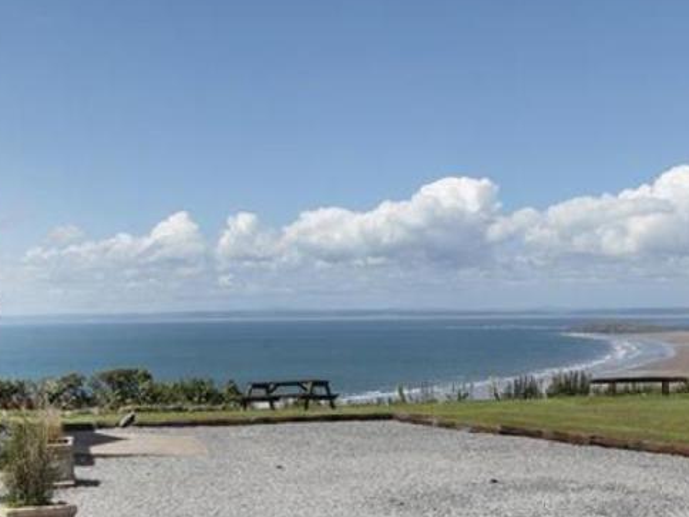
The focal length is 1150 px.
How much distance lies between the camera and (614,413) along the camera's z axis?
900 inches

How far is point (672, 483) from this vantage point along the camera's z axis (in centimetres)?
1356

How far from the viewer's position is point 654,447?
16625 millimetres

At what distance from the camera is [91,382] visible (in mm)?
31536

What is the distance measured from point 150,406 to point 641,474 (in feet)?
57.6

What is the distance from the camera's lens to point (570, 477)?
14314 mm

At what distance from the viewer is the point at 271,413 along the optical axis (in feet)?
79.7

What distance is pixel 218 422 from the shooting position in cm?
2285

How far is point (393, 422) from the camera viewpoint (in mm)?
23046

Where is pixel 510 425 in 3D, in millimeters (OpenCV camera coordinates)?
(2979, 2990, 20327)

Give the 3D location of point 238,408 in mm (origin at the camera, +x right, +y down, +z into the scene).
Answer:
(-2548, 3661, 28285)

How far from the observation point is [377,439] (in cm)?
1982

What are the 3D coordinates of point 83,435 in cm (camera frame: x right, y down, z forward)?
(-465, 320, 2115)
